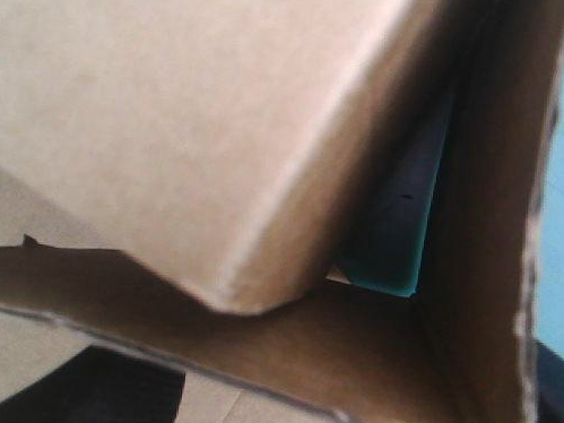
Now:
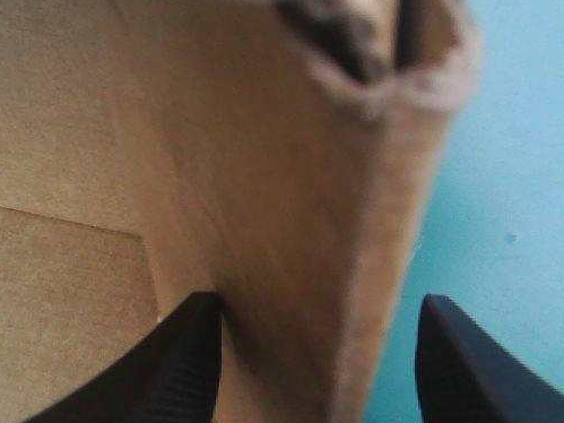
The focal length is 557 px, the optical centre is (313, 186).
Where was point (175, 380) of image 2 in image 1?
on the gripper
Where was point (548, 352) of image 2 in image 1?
out of view
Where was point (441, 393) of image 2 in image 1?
on the gripper
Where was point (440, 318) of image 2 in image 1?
on the gripper
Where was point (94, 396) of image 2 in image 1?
on the gripper
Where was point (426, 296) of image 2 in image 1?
on the gripper
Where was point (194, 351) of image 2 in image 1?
on the gripper
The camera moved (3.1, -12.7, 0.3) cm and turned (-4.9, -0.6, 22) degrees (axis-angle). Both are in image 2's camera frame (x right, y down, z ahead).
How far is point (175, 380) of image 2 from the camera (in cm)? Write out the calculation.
In image 1: it moves with the camera, so can't triangulate
Estimated depth ≈ 8.9 cm
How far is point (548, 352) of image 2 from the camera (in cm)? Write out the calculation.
In image 1: out of view, so can't triangulate
Estimated depth ≈ 22.4 cm
